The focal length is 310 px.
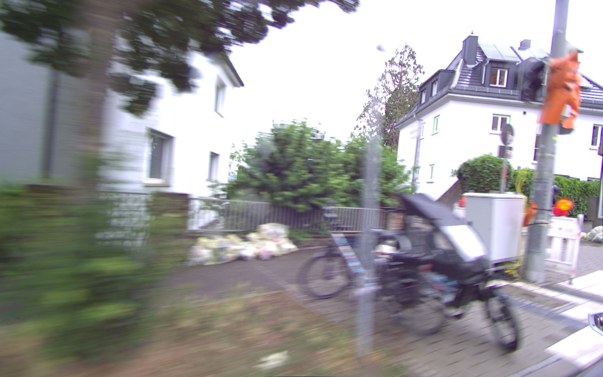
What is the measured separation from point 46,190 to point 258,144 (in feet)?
13.4

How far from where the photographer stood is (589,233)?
9.70 metres

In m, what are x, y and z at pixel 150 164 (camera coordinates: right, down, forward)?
(-4.39, -0.73, 8.88)

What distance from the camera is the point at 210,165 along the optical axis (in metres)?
14.0

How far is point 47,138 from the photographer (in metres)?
5.70

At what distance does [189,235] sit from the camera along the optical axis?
222 inches

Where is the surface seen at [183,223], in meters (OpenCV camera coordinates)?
(-0.92, 0.24, 2.37)

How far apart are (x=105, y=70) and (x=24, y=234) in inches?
149

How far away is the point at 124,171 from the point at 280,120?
19.1 feet

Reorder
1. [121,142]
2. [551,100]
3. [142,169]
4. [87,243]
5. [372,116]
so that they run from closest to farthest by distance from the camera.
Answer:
[121,142]
[372,116]
[551,100]
[87,243]
[142,169]

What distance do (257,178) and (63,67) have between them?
517 cm

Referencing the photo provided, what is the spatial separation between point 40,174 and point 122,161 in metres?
4.42

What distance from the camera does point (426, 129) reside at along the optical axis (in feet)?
68.3

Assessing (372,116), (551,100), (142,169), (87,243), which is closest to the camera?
(372,116)

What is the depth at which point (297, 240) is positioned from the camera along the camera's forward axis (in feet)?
22.4

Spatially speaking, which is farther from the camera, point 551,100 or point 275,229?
point 275,229

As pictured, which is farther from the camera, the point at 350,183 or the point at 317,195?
the point at 350,183

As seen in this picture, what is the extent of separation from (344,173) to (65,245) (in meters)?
5.65

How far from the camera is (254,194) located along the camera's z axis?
7.03 m

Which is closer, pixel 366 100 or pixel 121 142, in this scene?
pixel 121 142

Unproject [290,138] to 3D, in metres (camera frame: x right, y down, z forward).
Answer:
(-0.28, -1.07, 6.64)

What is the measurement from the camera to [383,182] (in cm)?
943

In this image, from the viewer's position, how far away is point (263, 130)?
7.60 metres
